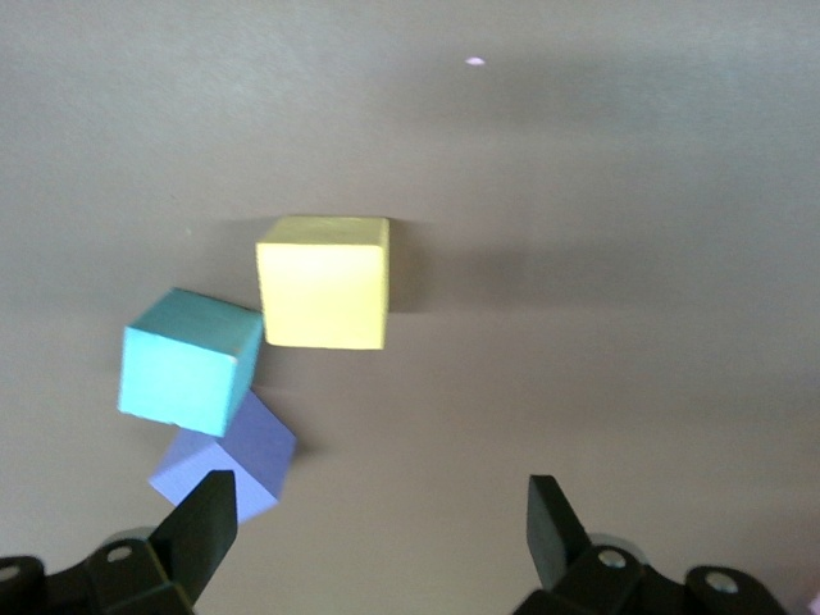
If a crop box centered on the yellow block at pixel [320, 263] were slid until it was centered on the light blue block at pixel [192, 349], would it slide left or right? left
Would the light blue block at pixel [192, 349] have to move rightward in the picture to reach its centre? yes
